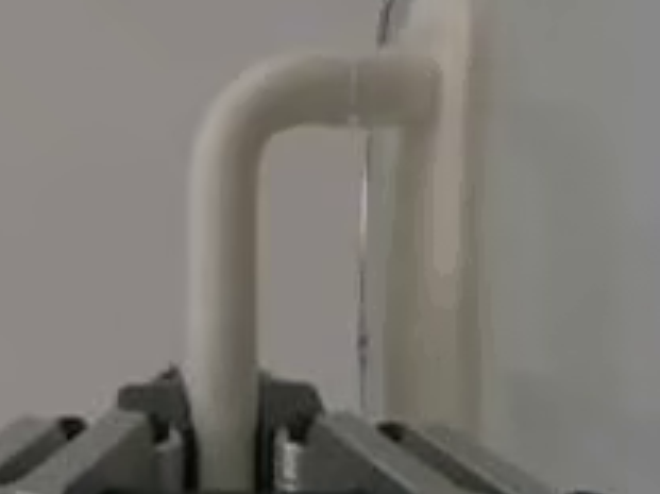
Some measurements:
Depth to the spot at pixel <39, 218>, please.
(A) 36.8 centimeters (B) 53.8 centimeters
B
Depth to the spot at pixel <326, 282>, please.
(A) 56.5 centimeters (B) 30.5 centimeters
A
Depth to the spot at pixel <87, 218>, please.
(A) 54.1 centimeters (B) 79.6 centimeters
A
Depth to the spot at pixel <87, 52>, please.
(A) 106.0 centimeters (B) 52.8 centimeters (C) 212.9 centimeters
B
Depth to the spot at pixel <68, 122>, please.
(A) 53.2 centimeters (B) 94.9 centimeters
A
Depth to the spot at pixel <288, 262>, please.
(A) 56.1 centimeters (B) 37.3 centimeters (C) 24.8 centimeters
A
